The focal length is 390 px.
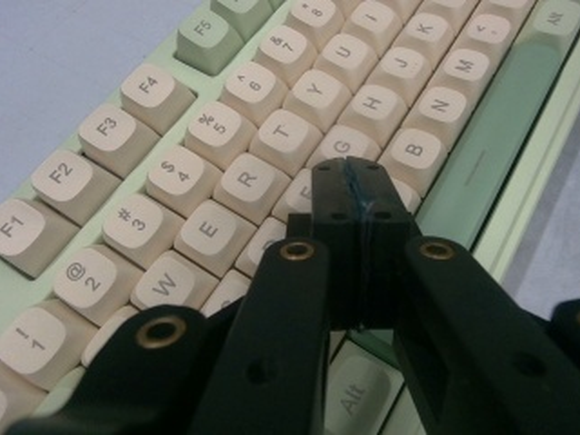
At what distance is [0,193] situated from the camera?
0.565 feet

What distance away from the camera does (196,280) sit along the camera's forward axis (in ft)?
0.356

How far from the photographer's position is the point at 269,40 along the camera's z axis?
135 millimetres

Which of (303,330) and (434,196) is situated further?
(434,196)

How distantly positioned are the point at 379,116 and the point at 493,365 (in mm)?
91

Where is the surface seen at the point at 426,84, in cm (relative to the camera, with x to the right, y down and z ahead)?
(4.7, -4.6, 13.1)

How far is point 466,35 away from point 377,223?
0.096 meters

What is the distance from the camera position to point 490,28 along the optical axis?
130 mm

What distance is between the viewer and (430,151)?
11.4 centimetres

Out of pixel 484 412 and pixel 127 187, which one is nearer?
pixel 484 412

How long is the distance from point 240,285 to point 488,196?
0.240 ft

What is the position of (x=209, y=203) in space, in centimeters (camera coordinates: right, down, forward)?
(-2.3, -0.4, 11.6)

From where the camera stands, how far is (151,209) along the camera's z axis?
0.115 meters

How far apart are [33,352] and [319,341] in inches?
3.38

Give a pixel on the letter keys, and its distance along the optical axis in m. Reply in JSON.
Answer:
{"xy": [280, 135], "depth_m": 0.123}

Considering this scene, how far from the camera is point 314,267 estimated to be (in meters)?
0.068

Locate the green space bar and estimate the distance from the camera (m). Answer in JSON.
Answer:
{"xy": [484, 136], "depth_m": 0.115}

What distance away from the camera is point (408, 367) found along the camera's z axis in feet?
0.236
